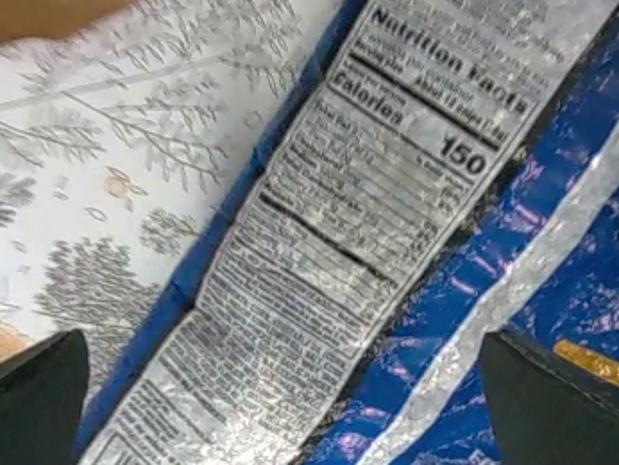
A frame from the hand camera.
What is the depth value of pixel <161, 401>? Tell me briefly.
I'd estimate 24.0 cm.
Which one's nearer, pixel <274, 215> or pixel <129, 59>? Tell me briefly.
Pixel <274, 215> is closer to the camera.
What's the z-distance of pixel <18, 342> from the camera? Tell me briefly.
About 29.2 cm from the camera.
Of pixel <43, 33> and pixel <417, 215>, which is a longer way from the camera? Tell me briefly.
The farther one is pixel <43, 33>.
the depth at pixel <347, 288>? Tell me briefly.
Depth: 22.7 cm.
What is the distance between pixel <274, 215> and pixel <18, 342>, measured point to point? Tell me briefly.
My estimate is 14.1 cm.
